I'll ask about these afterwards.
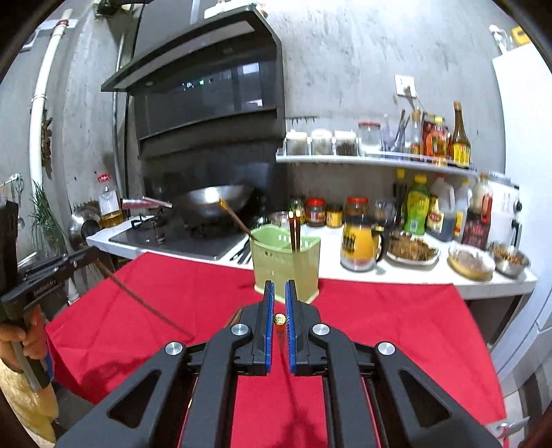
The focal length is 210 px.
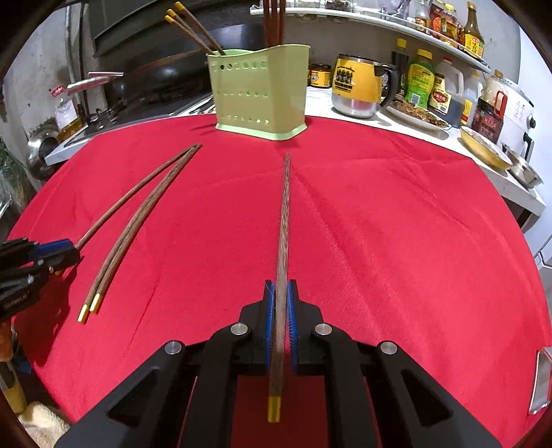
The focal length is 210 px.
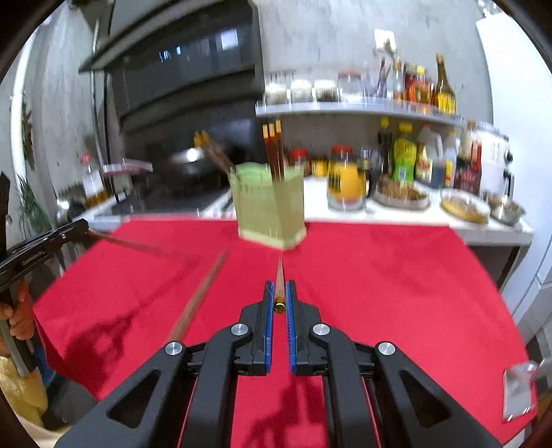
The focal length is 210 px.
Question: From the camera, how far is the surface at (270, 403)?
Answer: approx. 6.3 in

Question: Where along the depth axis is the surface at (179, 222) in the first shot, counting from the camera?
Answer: approx. 38.2 in

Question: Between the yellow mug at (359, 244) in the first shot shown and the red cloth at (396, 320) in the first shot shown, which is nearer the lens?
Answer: the red cloth

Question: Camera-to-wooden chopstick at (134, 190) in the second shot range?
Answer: approx. 8.0 in

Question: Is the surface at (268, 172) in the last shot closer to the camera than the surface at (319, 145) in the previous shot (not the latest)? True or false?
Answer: false

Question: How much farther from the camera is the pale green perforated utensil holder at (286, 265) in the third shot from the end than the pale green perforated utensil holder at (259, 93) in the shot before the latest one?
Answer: 6.6 in

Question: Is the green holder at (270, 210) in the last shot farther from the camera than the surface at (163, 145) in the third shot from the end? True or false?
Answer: false

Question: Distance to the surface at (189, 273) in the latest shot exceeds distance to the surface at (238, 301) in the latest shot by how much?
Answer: approx. 2.4 in

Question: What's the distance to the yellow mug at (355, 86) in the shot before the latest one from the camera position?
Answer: approx. 12.0 in

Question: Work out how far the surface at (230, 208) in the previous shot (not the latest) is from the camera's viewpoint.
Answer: approx. 7.2 in

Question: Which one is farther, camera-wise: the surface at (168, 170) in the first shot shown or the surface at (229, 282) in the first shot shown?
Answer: the surface at (168, 170) in the first shot shown

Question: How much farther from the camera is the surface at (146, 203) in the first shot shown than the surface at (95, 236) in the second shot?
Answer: 18.2 in

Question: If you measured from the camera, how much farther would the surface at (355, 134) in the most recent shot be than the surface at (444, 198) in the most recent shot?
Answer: approx. 10.1 in

